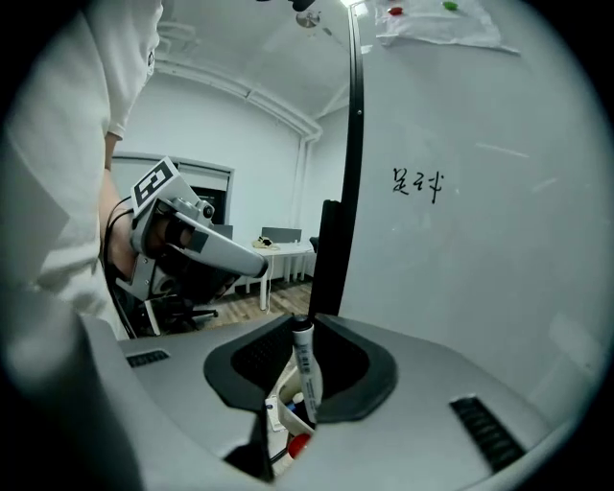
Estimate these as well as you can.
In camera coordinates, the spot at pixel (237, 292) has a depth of 7 feet.
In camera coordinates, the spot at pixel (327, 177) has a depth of 8 feet.
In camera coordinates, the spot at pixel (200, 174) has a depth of 5 feet.
